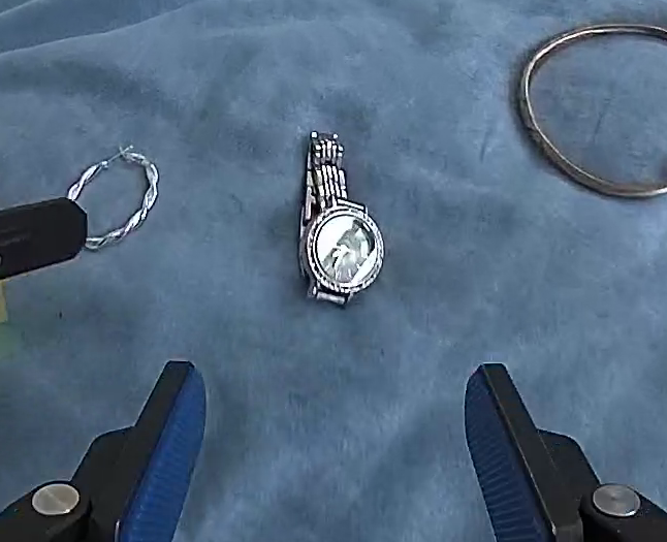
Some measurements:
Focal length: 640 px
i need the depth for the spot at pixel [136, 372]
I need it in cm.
17.6 centimeters.
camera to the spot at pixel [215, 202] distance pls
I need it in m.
0.197 meters.
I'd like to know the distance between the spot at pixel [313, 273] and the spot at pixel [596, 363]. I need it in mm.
78 millimeters.
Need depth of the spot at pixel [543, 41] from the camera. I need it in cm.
19.4 centimeters.
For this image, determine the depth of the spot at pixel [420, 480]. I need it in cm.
14.2 centimeters.
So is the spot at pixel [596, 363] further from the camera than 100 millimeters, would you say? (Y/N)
Y.
